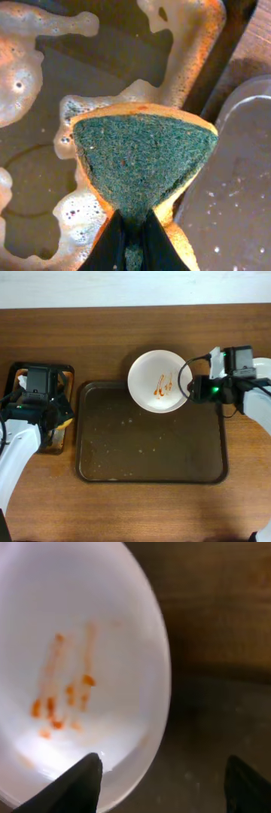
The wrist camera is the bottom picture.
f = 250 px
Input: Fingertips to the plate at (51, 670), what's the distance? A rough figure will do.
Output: 0.10 m
